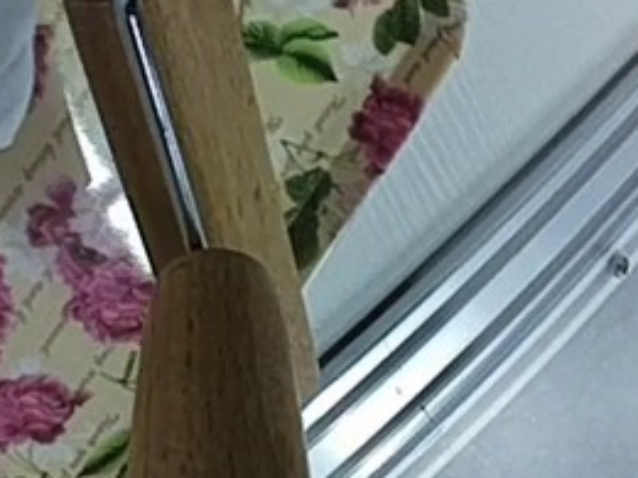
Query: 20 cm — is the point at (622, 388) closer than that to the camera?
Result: no
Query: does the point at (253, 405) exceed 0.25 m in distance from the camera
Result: no
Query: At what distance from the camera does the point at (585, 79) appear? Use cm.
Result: 36.1 cm
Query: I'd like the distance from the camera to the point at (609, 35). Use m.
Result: 0.361 m
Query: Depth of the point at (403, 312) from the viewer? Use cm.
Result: 33.0 cm
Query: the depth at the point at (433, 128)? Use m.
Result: 0.320 m
